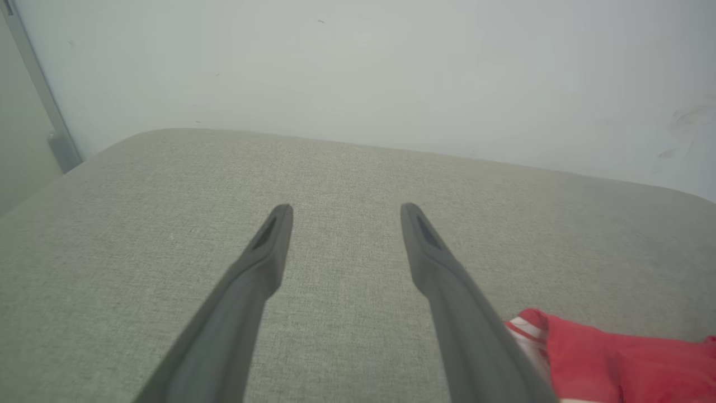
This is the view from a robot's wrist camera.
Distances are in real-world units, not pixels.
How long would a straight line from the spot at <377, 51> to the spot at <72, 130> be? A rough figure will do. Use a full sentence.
Going straight from the spot at <377, 51> to the spot at <72, 130> covers 79 cm.
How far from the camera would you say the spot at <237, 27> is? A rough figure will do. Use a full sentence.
The camera sees the spot at <237, 27> at a depth of 52 cm.
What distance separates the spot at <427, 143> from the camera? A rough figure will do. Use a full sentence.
The spot at <427, 143> has a depth from the camera of 63 cm.
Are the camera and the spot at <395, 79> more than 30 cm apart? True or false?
true
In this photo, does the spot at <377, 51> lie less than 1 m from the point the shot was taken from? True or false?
true
